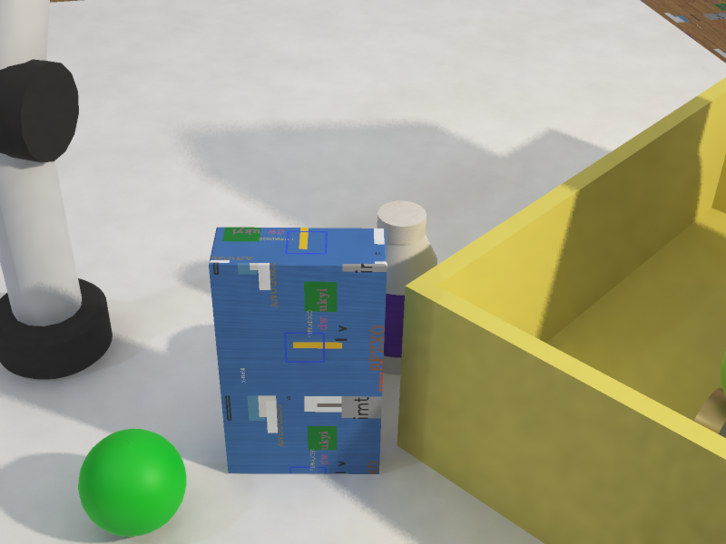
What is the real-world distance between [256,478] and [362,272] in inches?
6.19

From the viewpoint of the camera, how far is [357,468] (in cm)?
55.9

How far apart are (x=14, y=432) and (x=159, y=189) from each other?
0.294 m

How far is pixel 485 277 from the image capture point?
552 millimetres

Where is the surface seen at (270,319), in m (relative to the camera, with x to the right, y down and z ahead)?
(-0.047, 0.025, 0.494)

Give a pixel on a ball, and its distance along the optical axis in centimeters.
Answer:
(132, 482), 49.0 centimeters

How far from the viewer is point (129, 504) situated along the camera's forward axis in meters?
0.490

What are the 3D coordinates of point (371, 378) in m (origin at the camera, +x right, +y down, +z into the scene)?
(0.005, 0.058, 0.518)

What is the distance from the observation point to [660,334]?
0.669 m

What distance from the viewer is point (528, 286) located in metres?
0.600

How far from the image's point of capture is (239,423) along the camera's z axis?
0.537 m

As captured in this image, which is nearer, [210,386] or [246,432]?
[246,432]

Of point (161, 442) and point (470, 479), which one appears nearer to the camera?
point (161, 442)

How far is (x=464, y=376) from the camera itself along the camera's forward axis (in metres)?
0.511

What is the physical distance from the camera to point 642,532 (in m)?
0.467

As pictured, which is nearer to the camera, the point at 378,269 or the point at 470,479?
the point at 378,269

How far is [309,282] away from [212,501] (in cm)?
15.2

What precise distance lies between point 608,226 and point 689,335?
0.097 m

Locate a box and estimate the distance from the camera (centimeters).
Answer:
(300, 347), 50.5 centimeters
